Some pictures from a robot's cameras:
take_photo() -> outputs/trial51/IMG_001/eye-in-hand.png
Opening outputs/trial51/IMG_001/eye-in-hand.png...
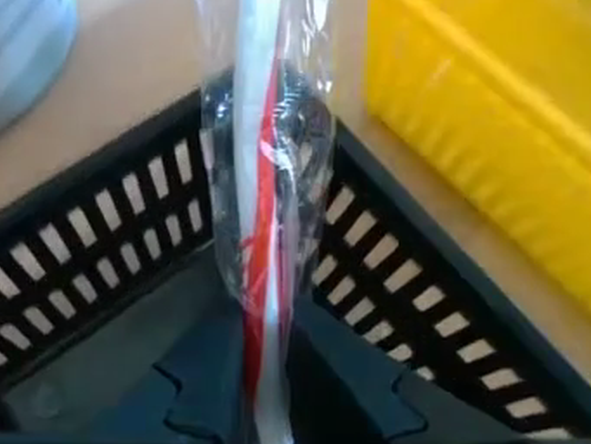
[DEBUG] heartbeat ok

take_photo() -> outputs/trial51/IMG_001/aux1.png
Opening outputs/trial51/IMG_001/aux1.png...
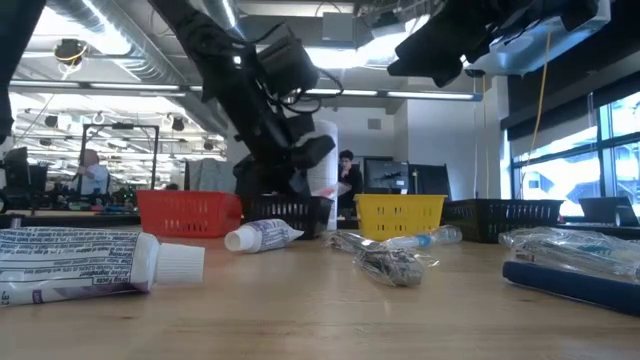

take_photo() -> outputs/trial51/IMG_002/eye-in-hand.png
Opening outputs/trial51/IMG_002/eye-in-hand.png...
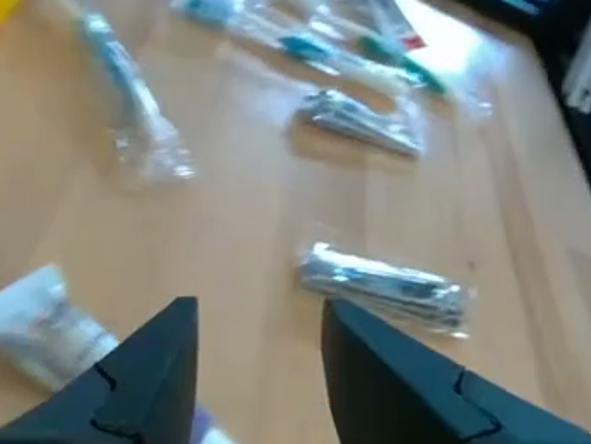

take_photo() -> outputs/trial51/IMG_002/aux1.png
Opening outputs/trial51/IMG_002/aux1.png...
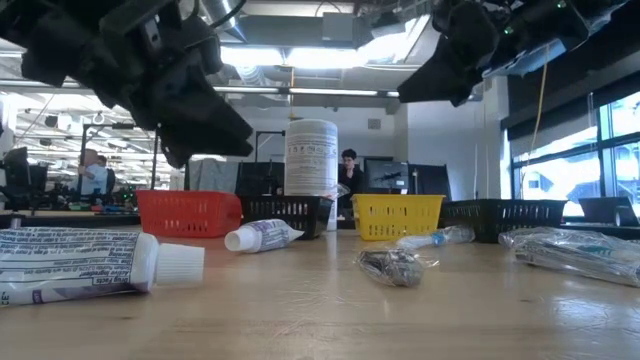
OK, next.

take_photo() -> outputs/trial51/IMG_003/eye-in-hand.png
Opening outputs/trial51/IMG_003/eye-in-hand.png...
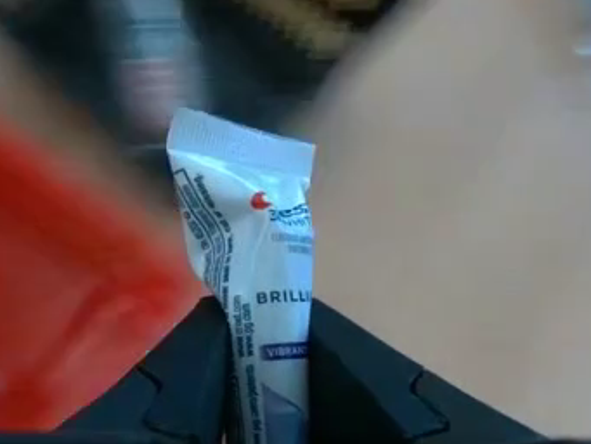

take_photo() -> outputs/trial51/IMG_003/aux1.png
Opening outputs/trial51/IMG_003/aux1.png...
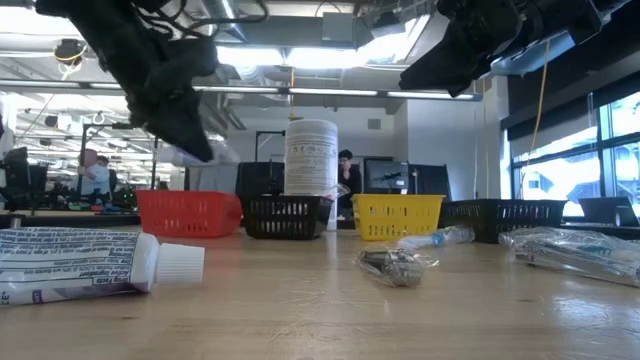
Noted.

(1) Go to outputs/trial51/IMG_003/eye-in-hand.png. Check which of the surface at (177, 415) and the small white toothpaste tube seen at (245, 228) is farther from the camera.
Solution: small white toothpaste tube seen at (245, 228)
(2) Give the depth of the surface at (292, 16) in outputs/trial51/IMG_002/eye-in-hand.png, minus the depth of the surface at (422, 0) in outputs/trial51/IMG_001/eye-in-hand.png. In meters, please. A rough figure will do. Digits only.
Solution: 0.27
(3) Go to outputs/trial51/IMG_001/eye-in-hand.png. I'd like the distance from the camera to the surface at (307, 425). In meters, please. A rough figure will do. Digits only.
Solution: 0.08
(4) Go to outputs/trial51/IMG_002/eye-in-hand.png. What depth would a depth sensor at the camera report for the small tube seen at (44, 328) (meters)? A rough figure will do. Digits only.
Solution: 0.16
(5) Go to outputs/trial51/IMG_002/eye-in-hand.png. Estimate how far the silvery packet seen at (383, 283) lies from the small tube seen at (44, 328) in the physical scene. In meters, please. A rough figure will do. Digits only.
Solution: 0.15
